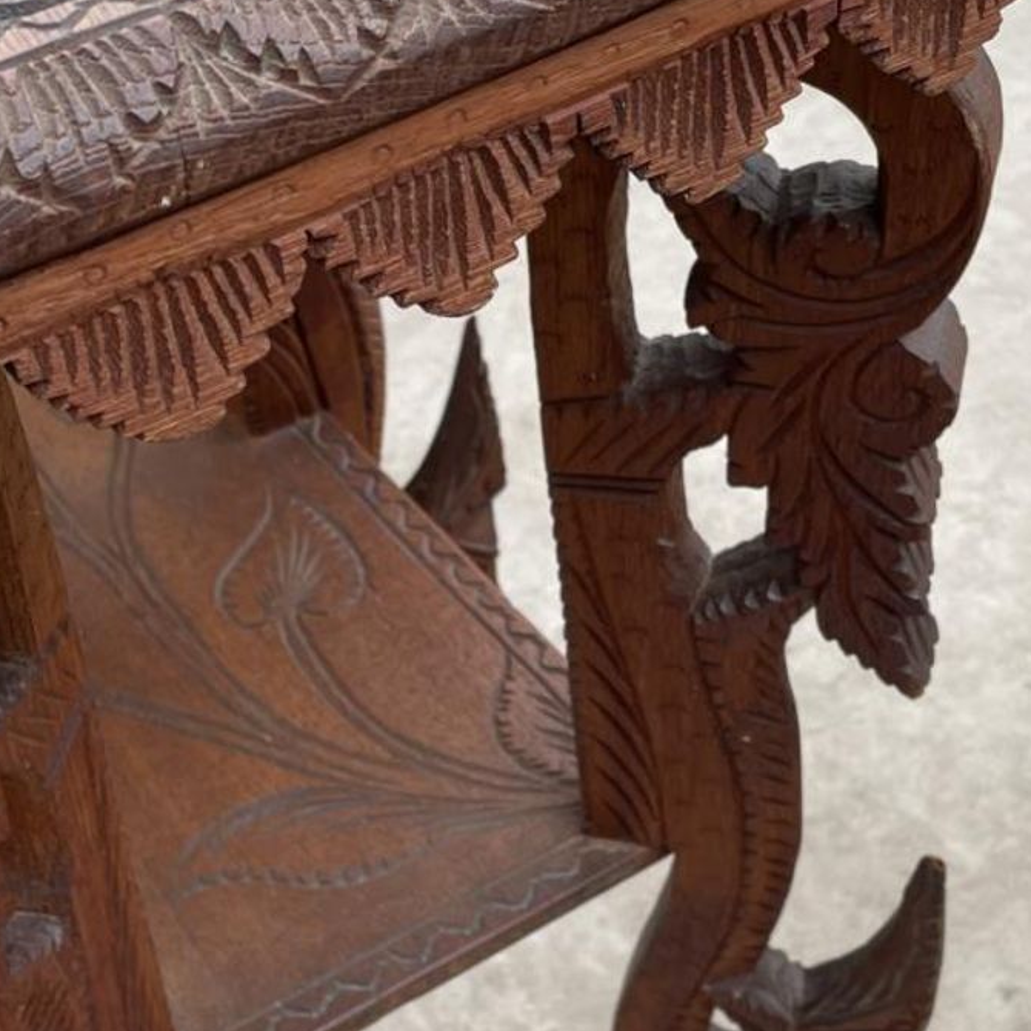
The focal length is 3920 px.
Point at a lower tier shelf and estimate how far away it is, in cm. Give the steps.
Location: (308, 736)
Endpoints: (202, 440), (402, 996)
Size in pixels = sqrt((402 - 202)**2 + (996 - 440)**2) = 591 px
Actual size ~ 25.9 cm
Distance from the camera = focal length * actual size / size in pixels = 3920 * 25.9 / 591 = 171.8 cm
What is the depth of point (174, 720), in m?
1.733
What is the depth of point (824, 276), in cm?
141.7
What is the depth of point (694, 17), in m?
1.177
